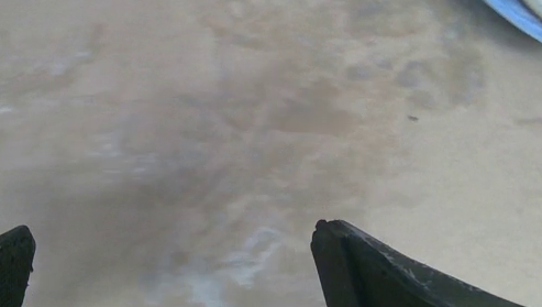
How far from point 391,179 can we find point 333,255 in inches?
4.28

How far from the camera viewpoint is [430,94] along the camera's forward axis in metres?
0.25

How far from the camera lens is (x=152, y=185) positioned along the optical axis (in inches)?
8.01

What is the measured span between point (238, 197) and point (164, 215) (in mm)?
34

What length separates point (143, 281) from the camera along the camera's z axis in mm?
198

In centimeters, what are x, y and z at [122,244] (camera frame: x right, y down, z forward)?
(-6.4, 3.9, 19.7)

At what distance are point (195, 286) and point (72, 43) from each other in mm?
120

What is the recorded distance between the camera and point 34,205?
0.619 ft

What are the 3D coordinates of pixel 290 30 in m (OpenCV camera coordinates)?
(0.009, -0.059, 0.229)

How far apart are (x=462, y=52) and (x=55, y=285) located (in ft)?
0.73

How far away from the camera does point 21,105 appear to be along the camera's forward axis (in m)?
0.19

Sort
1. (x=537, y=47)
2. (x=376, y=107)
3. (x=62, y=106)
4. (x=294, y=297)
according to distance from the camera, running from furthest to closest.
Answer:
(x=537, y=47), (x=376, y=107), (x=294, y=297), (x=62, y=106)

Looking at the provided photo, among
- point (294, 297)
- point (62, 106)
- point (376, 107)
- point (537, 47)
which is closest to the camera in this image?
point (62, 106)

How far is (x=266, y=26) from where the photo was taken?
8.88 inches

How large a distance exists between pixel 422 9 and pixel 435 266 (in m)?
0.13

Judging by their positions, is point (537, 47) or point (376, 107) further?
point (537, 47)

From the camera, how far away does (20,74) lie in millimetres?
192

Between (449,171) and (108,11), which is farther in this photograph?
(449,171)

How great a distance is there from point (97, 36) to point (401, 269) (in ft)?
0.53

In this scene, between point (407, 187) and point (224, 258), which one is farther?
point (407, 187)

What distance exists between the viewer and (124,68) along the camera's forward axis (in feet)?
0.67

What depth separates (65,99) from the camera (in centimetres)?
19.6

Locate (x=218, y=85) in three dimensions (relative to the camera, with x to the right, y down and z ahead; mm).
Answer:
(-25, -31, 216)
